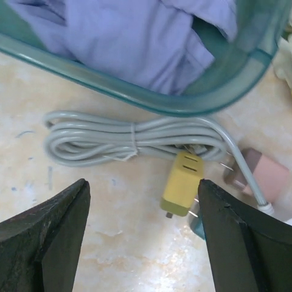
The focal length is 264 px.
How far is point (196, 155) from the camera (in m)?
0.251
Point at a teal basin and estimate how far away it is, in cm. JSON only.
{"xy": [186, 103], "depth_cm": 19.6}
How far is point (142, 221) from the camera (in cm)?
26.6
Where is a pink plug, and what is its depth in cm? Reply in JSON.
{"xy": [265, 173], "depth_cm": 24.6}
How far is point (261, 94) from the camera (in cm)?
28.4
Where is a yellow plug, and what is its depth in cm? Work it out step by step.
Location: (182, 183)
Edge pixels: (172, 213), (193, 154)
Apparent size = sqrt((193 - 172)**2 + (213 - 154)**2) = 63 px
Physical size ~ 5.7 cm
Distance from the camera = focal length * physical size / apparent size = 264 * 5.7 / 63 = 23.9 cm
